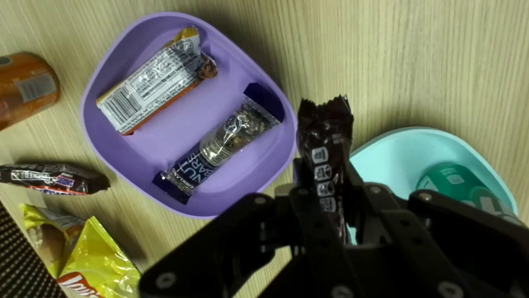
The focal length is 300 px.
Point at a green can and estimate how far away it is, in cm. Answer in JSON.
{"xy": [450, 184], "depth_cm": 26.5}
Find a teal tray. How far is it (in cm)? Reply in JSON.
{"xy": [384, 162], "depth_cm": 30.6}
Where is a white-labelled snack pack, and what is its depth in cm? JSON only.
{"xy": [152, 87], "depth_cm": 26.3}
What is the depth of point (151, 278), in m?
0.08
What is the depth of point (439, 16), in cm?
24.4
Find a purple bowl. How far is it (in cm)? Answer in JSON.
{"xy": [175, 126], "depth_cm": 31.1}
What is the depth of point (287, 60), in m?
0.27
